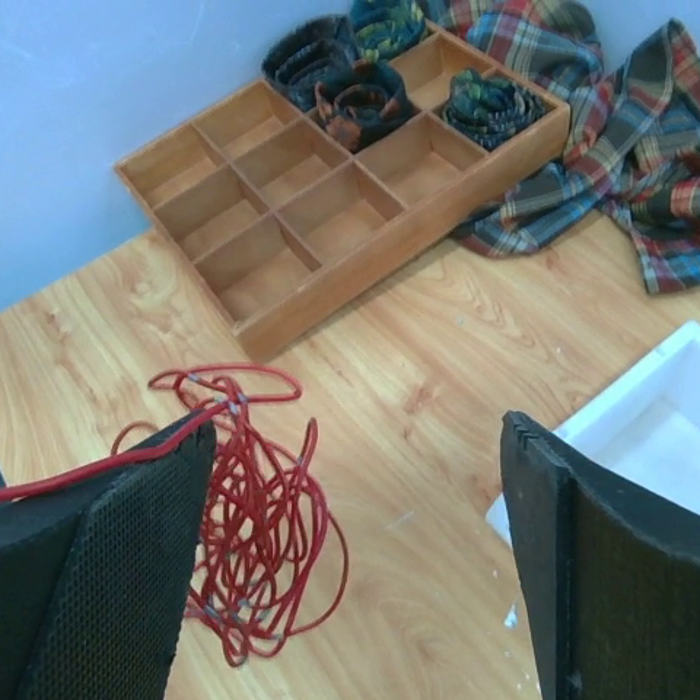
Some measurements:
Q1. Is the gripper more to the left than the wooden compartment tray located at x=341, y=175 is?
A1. no

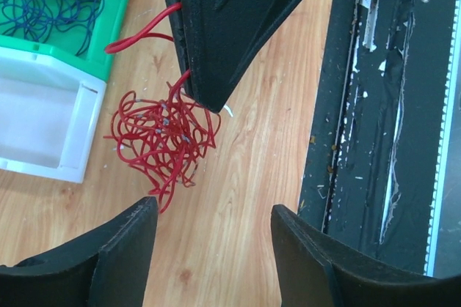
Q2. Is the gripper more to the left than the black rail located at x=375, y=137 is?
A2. yes

